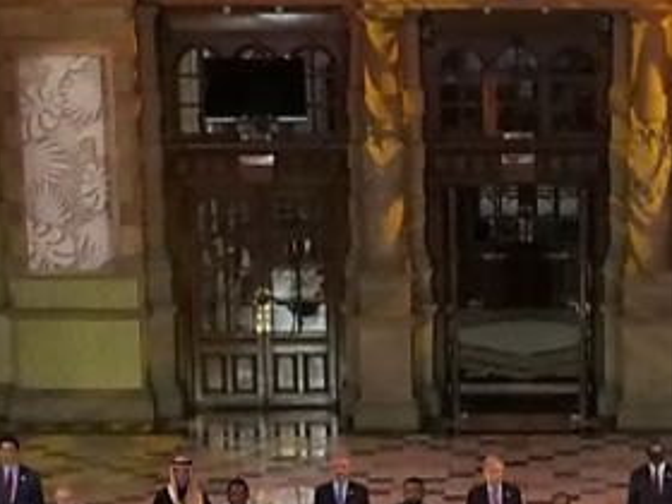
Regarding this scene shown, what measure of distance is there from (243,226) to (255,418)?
1.85 metres

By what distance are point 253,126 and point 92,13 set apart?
1830 mm

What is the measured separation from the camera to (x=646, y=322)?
73.5 ft

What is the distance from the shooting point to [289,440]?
22.7 meters

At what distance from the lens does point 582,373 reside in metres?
22.9

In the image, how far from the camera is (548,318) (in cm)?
2302

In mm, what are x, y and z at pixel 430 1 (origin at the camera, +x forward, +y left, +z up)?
(21819, -855, 2258)

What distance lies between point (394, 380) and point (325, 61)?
3084mm

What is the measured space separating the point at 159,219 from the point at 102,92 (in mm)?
1313

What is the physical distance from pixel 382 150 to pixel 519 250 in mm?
1741

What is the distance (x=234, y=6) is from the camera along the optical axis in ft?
74.1

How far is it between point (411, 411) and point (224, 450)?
5.97ft

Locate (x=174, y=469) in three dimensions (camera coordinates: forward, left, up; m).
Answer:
(16.22, 1.08, -1.45)

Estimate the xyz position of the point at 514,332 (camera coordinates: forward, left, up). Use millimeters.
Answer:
(23118, -1712, -770)

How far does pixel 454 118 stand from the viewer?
22.8 metres

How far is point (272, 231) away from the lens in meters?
23.2

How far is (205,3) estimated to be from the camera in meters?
22.6

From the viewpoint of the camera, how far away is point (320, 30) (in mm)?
22770
